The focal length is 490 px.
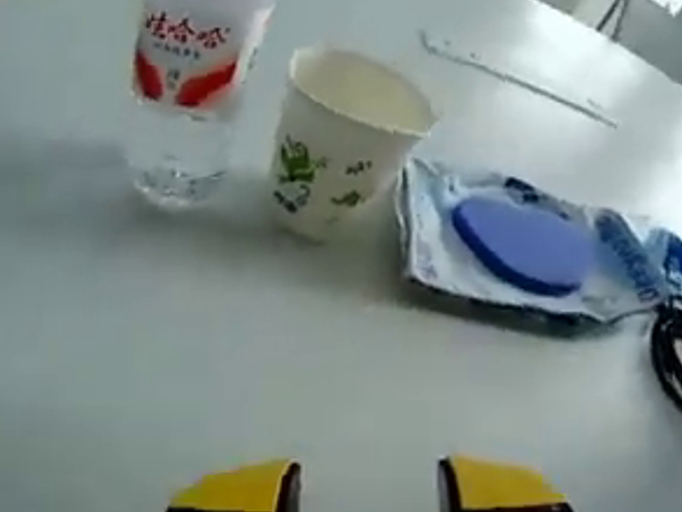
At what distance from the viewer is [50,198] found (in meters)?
0.21

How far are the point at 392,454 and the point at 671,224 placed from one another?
0.42 metres

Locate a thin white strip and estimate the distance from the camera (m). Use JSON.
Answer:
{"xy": [517, 75], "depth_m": 0.538}

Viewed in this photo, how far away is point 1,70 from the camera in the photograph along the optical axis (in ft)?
0.86

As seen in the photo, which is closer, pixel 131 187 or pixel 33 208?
pixel 33 208

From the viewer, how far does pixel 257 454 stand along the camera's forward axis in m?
0.17

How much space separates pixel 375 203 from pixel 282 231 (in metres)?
0.07

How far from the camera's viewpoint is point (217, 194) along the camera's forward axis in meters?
0.26

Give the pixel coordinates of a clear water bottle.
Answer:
[196,19]

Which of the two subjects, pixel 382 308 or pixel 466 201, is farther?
pixel 466 201

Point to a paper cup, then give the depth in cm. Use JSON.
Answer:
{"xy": [338, 140], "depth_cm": 20.6}

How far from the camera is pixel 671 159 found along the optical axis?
0.59 meters

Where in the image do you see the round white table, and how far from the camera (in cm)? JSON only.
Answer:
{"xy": [33, 368], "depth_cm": 16.3}

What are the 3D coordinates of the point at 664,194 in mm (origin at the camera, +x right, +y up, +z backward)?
(377, 71, -483)

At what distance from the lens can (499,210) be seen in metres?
0.31

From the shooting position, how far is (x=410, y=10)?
1.859ft

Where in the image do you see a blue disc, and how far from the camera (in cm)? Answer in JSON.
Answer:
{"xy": [517, 240], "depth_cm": 29.5}

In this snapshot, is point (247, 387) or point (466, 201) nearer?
point (247, 387)

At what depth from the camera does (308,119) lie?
0.670 feet

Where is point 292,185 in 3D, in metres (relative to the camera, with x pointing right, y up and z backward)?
(-0.024, 0.034, -0.235)

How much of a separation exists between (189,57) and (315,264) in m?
0.12

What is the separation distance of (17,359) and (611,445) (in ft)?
0.95
